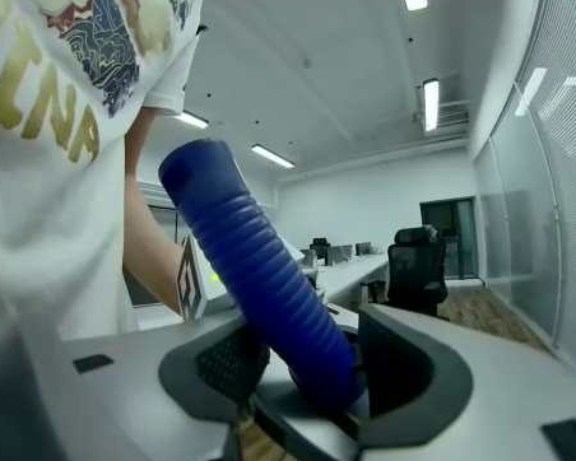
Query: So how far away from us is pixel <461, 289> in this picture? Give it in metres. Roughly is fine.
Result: 2.69 metres
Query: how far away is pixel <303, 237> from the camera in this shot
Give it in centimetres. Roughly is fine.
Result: 518 centimetres
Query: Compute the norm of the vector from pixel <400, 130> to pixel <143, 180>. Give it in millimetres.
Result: 5419 millimetres
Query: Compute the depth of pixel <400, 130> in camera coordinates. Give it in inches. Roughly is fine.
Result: 140 inches
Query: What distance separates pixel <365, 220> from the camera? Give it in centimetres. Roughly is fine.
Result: 421 centimetres
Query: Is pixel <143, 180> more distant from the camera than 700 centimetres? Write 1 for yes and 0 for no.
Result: 0
